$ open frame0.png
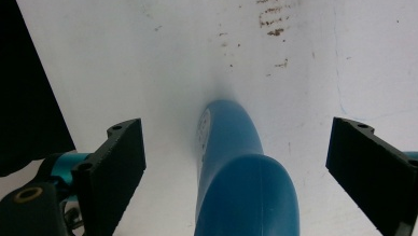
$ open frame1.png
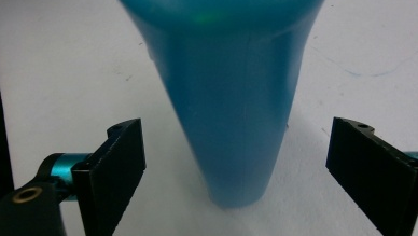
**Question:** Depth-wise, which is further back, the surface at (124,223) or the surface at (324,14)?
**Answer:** The surface at (324,14) is further.

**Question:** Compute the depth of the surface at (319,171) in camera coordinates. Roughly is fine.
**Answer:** About 18 cm.

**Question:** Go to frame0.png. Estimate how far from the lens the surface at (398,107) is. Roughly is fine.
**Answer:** It's about 27 cm away.

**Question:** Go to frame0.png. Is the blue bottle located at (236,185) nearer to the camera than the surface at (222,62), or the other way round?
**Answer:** The blue bottle located at (236,185) sits closer.

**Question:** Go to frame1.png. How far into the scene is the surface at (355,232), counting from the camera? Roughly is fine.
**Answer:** Its depth is about 15 cm.

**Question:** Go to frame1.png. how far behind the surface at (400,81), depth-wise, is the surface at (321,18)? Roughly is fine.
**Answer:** Around 5 cm deeper.

